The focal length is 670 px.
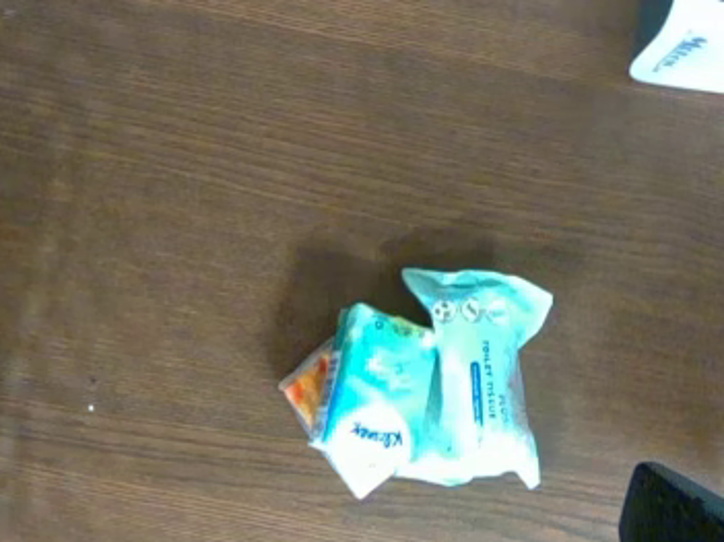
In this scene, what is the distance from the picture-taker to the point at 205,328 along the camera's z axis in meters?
0.382

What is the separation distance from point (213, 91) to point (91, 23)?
8.5cm

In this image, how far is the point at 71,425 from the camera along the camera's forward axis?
1.208 ft

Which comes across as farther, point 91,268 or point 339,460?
point 91,268

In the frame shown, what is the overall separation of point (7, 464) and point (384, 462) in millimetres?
214

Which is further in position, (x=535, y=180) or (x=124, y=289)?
(x=535, y=180)

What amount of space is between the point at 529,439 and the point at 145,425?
211mm

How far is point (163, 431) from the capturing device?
374 mm

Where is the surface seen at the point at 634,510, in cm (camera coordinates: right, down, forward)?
(3.7, 3.3, 9.6)

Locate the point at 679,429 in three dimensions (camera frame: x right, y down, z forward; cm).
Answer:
(18.5, 9.3, 41.1)

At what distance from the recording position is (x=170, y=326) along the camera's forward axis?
0.379 meters

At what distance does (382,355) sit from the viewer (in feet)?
1.125

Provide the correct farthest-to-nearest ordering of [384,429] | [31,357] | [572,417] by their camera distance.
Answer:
[572,417] > [31,357] > [384,429]

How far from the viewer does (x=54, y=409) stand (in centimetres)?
36.8

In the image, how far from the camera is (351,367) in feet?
1.110

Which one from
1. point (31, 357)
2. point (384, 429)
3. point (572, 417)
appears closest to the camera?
point (384, 429)

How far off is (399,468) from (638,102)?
0.866 ft

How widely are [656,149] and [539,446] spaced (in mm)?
192

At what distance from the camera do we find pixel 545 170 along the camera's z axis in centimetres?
41.4

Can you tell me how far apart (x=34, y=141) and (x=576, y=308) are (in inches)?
13.21

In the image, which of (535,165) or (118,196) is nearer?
(118,196)

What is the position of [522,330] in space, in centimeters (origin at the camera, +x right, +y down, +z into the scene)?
(8.3, 3.2, 36.3)

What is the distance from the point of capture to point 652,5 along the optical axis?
1.333 ft
